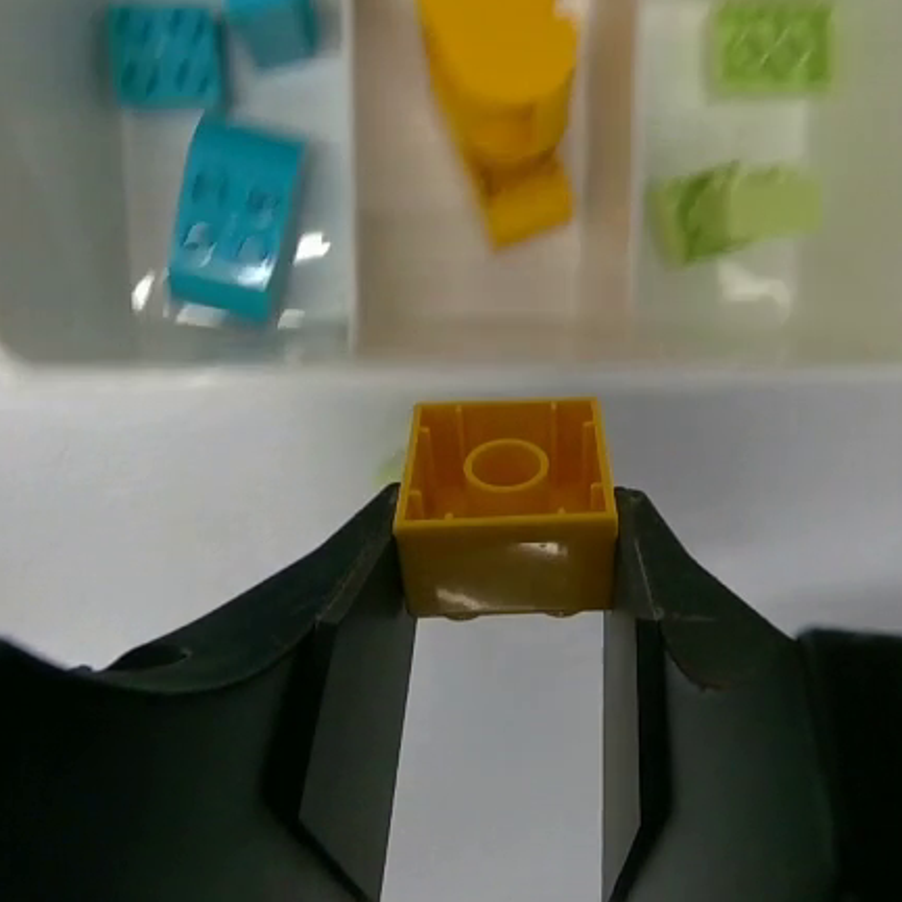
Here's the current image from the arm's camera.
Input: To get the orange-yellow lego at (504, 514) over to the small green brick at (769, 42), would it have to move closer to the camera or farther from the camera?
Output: farther
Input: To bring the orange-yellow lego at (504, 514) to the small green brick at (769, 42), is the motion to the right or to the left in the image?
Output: right
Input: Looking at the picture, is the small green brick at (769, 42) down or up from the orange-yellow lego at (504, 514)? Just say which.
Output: up
